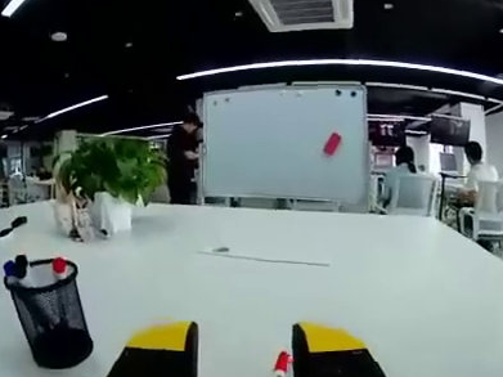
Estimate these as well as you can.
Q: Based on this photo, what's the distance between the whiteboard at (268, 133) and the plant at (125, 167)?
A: Around 884 mm, point to point.
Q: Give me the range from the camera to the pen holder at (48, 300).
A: About 199 mm.
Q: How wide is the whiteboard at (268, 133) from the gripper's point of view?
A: My estimate is 596 mm.
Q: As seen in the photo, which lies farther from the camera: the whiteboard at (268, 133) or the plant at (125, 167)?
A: The whiteboard is more distant.
